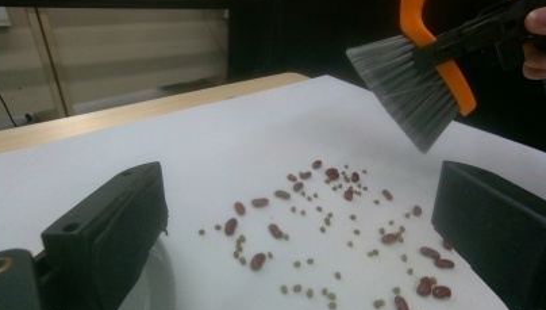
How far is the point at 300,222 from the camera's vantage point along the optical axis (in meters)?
0.270

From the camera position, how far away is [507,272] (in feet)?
0.217

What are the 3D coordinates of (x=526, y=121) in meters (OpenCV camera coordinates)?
(0.579, -0.077, 0.670)

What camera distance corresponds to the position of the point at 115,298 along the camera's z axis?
6.4cm

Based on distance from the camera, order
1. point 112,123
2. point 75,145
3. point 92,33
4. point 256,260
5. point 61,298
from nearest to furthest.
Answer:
1. point 61,298
2. point 256,260
3. point 75,145
4. point 112,123
5. point 92,33

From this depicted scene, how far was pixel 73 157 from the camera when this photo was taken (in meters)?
0.311

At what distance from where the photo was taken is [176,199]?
0.906 feet

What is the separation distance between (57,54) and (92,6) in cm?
42.3

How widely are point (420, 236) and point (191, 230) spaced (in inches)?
8.23

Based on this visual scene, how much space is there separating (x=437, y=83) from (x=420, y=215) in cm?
13.5

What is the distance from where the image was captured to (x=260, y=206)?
0.282m

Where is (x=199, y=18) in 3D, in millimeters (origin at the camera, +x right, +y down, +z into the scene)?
(-384, -712, 1512)

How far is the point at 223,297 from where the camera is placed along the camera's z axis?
0.201 metres

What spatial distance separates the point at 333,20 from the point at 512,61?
884 mm

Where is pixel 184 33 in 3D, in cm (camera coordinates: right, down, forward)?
(-45.5, -62.6, 149.1)

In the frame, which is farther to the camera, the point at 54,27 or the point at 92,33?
the point at 92,33

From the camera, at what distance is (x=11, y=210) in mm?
241

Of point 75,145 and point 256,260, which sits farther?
point 75,145

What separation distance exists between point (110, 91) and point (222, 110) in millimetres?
1184

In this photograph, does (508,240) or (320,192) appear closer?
(508,240)

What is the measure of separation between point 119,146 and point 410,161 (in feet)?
1.192

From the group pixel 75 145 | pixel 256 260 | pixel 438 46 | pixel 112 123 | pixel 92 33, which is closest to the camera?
pixel 256 260

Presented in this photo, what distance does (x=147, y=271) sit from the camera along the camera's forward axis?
0.678ft
